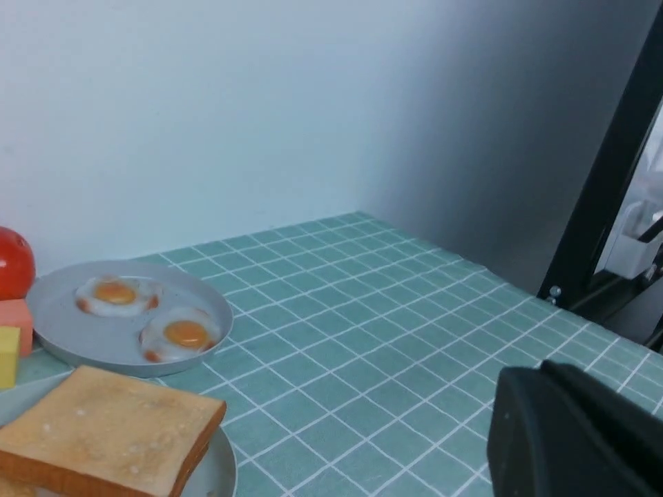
Query: How far is the spot at pixel (180,104) from me, looking through this camera, in mm? A rough figure will do.
Result: 688 millimeters
Query: Judging by depth only, is the spot at pixel (112,170) nearer to the viewer than the spot at pixel (617,270)?
Result: Yes
Query: Please compare the spot at pixel (344,248) and the spot at pixel (22,405) and say which is nearer to the camera.
Result: The spot at pixel (22,405)
Query: Does the camera see the spot at pixel (25,333) from a shorter distance than the spot at pixel (347,175)?
Result: Yes
Query: Tell me how far it is between the spot at pixel (112,170) and the spot at pixel (22,405). Give it in mm. A rough figure will do.
Result: 292 millimeters
Query: I need the actual distance from the spot at pixel (617,270) to the spot at pixel (344,248), not the on-screen one. Give it in mm. A rough figure will do.
Result: 553 millimeters
